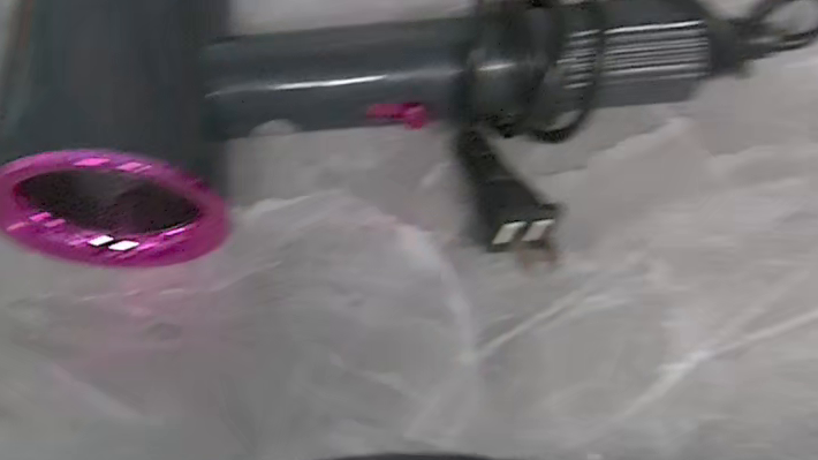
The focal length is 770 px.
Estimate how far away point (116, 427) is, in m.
0.265
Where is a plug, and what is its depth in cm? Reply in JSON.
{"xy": [512, 216], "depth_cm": 25.1}
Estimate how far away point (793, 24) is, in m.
0.281
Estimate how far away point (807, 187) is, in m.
0.258
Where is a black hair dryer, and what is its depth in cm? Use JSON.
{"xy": [135, 82], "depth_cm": 23.4}
